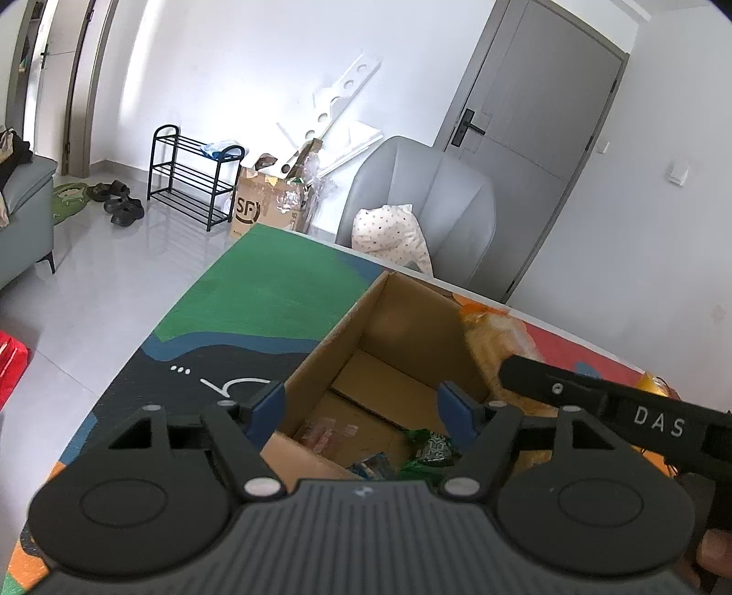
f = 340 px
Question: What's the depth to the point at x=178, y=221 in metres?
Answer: 1.8 m

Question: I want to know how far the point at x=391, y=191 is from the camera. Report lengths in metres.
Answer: 1.1 m

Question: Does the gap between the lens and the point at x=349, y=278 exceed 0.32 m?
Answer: yes

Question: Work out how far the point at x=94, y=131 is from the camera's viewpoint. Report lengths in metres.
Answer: 1.7 m

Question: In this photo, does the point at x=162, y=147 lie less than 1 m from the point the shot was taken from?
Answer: no

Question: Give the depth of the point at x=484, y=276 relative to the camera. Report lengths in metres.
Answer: 2.2 m

